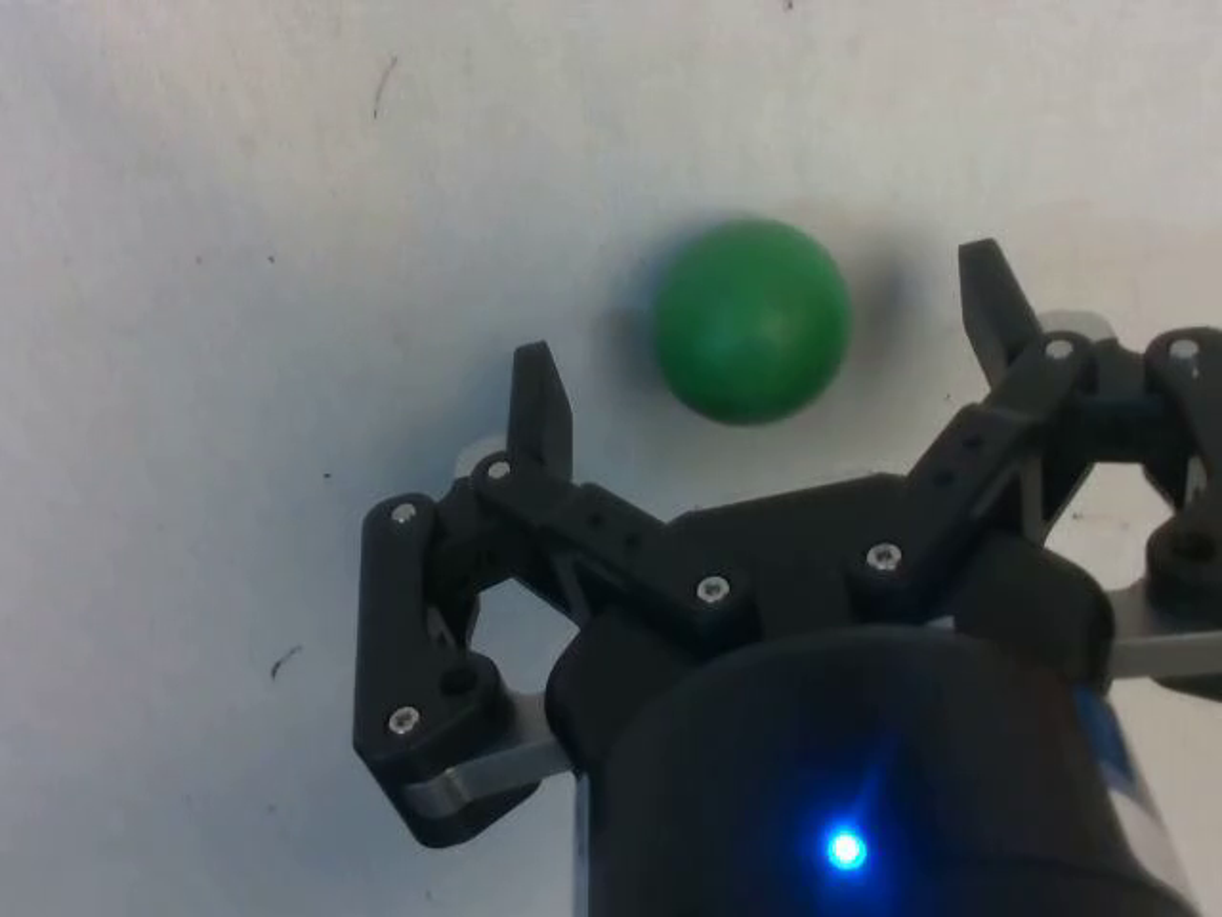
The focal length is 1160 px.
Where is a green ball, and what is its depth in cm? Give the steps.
Location: (753, 319)
Edge pixels: (752, 220), (752, 423)
Span in the image = 423 - 220 = 203 px
Real span ≈ 4.1 cm
Distance from the camera = focal length * real span / span in the image = 1160 * 4.1 / 203 = 23.4 cm
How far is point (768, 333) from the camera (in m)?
0.223
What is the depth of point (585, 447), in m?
0.288
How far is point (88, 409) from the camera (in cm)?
27.3
